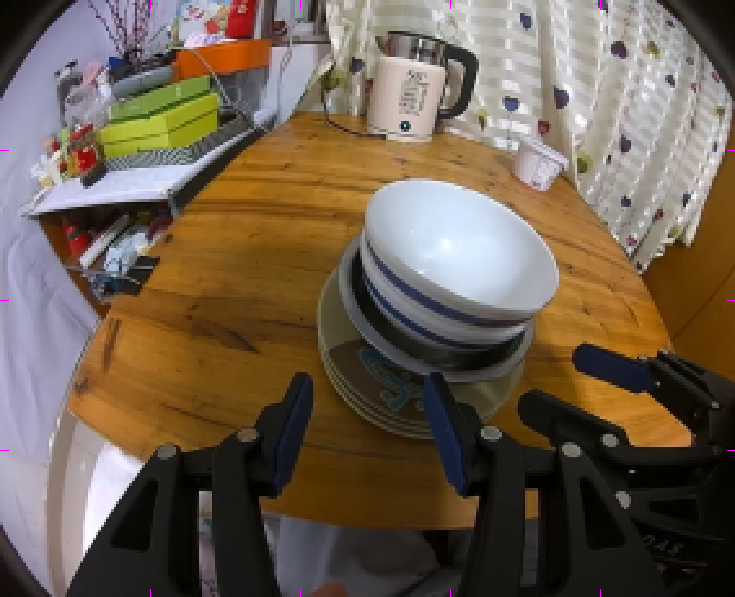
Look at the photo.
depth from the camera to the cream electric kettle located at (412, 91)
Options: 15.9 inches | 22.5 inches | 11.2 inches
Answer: 15.9 inches
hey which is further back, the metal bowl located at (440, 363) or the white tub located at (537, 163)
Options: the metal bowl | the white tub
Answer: the white tub
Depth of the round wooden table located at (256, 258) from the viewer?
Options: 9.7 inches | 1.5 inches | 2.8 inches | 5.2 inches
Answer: 9.7 inches
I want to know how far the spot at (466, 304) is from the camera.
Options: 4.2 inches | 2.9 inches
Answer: 4.2 inches
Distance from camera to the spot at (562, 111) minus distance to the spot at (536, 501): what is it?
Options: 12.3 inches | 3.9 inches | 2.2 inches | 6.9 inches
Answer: 12.3 inches
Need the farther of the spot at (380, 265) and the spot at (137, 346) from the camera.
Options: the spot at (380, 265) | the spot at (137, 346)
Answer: the spot at (137, 346)
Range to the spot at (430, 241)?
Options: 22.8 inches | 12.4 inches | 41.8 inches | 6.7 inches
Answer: 6.7 inches
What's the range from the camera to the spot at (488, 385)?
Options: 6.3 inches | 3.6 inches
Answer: 6.3 inches
